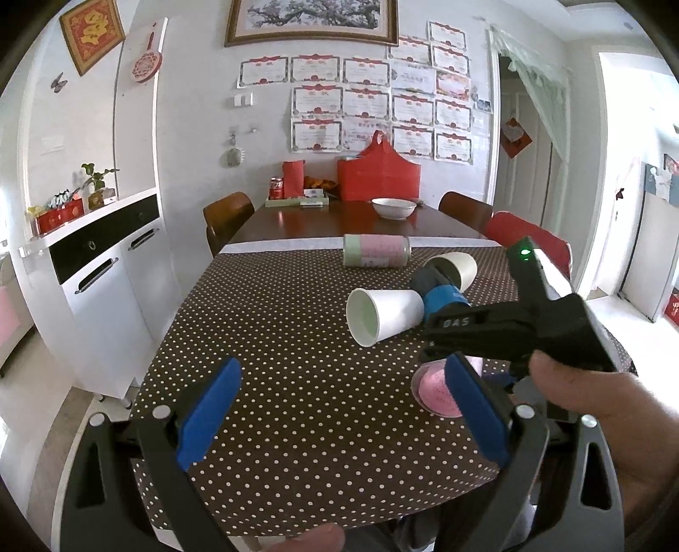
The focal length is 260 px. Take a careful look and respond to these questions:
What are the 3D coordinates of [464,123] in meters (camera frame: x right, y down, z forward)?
(0.775, -1.008, 1.282)

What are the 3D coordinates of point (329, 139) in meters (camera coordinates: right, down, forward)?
(-0.064, -0.792, 1.272)

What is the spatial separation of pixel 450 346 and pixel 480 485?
13.9 cm

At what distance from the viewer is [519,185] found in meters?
1.960

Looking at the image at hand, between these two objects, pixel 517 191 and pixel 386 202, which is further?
pixel 517 191

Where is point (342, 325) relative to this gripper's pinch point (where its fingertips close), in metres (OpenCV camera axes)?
(0.002, 0.024, 0.242)

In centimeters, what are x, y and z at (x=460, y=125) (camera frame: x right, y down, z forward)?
(74.6, -99.1, 128.8)

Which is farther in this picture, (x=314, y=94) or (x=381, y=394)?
(x=314, y=94)

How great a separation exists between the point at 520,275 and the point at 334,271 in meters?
0.392

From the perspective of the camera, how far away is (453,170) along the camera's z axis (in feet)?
4.681

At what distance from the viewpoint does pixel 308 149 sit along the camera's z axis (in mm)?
1288

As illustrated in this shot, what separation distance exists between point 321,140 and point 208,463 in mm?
1449

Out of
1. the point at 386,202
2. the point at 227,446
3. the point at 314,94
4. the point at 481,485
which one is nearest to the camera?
the point at 481,485

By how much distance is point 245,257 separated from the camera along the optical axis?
58.5 cm

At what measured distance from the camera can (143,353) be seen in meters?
1.068

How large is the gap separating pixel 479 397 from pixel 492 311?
10.0 centimetres

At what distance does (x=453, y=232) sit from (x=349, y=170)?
0.626 meters

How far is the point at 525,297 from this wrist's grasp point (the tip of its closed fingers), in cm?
12.8

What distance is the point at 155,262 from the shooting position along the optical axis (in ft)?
4.065

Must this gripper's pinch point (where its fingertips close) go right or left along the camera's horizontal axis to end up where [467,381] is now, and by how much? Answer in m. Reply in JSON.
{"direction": "right", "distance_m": 0.050}

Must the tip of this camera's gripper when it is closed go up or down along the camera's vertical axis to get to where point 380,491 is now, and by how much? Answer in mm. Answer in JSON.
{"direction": "down", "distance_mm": 138}

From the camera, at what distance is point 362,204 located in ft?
3.814

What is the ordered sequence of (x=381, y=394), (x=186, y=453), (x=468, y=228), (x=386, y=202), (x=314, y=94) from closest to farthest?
1. (x=186, y=453)
2. (x=381, y=394)
3. (x=468, y=228)
4. (x=386, y=202)
5. (x=314, y=94)

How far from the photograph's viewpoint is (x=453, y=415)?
0.737 ft

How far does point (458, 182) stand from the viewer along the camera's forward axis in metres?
1.469

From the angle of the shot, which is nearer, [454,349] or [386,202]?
[454,349]

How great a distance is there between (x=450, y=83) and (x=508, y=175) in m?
1.346
